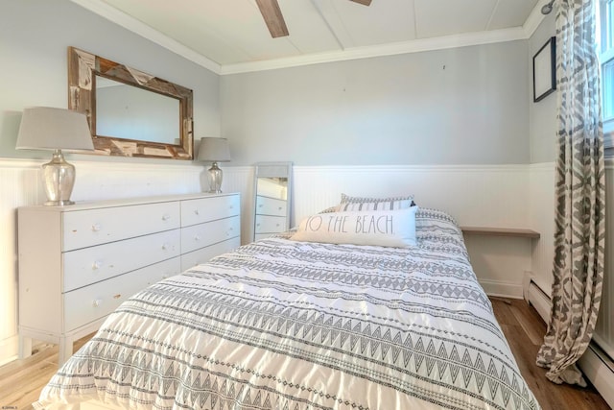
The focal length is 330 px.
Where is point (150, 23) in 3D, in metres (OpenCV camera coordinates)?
(-1.26, -1.46, 2.66)

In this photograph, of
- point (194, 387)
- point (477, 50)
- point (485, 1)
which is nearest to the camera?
point (194, 387)

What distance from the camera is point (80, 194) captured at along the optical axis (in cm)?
225

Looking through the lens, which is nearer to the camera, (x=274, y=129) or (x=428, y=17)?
(x=428, y=17)

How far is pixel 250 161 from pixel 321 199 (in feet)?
2.98

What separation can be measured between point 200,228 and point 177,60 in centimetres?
159

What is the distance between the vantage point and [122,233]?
2111 millimetres

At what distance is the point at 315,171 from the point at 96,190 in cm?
187

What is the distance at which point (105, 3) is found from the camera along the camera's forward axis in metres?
2.34

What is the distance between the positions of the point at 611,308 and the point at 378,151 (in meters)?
2.00

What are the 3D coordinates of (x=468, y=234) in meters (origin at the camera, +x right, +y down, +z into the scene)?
(1.37, 0.25, 2.79)

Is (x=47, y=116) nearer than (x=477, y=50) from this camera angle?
Yes

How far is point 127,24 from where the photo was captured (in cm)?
254

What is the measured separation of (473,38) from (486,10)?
382mm

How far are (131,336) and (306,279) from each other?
62cm

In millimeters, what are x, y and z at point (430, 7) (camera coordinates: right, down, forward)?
(893, -1431, 2389)

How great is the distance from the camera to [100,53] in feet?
7.79

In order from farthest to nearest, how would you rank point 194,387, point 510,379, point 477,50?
point 477,50
point 194,387
point 510,379

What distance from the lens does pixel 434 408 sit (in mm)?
720

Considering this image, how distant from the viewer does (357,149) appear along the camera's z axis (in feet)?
10.4

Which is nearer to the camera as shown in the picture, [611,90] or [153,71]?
[611,90]

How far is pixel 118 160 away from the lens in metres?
2.55

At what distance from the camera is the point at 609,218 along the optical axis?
61.5 inches
